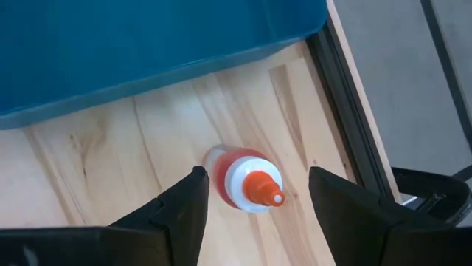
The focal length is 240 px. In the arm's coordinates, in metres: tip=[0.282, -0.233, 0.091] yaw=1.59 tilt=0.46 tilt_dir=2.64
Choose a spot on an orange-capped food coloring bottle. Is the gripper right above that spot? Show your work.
Orange-capped food coloring bottle: at (247, 184)
Going straight down, the gripper lands at: (259, 174)
Error right in the image: about -0.005 m
Error up in the image: about -0.005 m
Image right, in the arm's axes = (cos(yaw), sin(yaw)) = (cos(1.59), sin(1.59)) = (-0.019, 1.000)
Image up, in the arm's axes = (-sin(yaw), cos(yaw)) = (-1.000, -0.019)
Move = error right * image right + error up * image up = -0.005 * (-0.019, 1.000) + (-0.005) * (-1.000, -0.019) = (0.005, -0.005) m
Target = tip + move = (0.282, -0.233) + (0.005, -0.005) = (0.287, -0.238) m
Distance to move = sqrt(0.005^2 + (-0.005)^2) = 0.007 m
Lined up (within 0.02 m)? 0.007 < 0.02, so yes
